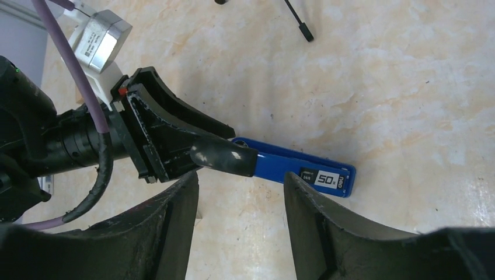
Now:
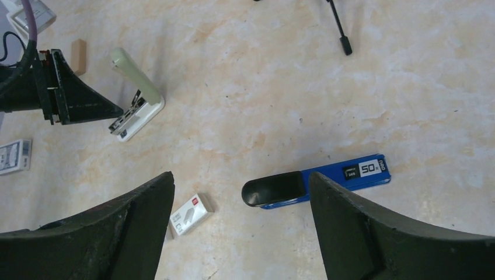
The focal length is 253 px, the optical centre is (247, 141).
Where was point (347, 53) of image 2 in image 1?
[309, 40]
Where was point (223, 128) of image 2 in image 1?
hidden
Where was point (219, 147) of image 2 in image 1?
hidden
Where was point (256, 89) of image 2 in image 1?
[229, 91]
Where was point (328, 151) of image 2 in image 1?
[301, 145]
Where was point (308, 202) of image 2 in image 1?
[283, 200]
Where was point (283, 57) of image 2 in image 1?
[250, 55]
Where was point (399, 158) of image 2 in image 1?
[372, 142]
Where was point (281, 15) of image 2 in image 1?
[245, 13]
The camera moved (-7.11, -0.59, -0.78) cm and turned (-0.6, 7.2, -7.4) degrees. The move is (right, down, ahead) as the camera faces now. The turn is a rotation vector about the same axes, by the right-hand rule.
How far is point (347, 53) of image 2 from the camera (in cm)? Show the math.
In image 1: (309, 40)
Lens distortion: small
With the camera's turn undone = (309, 40) rotated by (0.6, -7.2, 7.4) degrees = (289, 46)
Parallax in x = 289 - 347 = -58 px
Pixels from centre = 289 - 247 = 42 px
Depth = (focal length · move right - pixels from centre · move ahead) / parallax = (253 · (-7.11) - 42 · (-0.78)) / (-58) = (-1798.83 - (-32.76)) / (-58) = -1766.07 / (-58) = 30.4 cm
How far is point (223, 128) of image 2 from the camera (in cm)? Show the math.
In image 1: hidden, so can't triangulate
Depth by eye ≈ 35.6 cm
